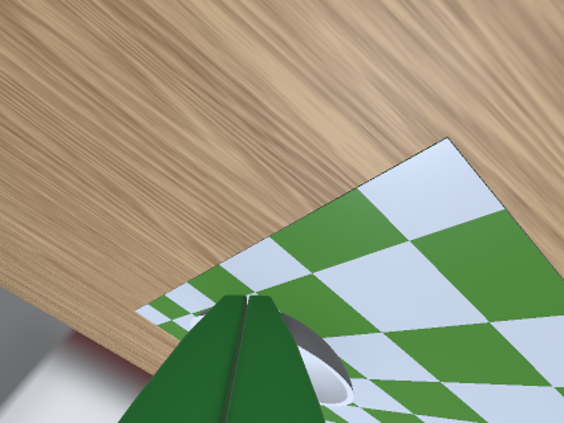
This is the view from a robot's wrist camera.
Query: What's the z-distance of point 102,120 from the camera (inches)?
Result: 4.1 inches.
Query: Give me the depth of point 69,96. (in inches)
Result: 4.0 inches.
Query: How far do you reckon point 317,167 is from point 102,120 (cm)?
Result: 7.4 centimetres.
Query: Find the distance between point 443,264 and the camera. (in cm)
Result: 8.8 centimetres.
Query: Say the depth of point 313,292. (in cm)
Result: 12.7 centimetres.
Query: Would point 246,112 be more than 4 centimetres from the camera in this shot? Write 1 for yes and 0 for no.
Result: 1
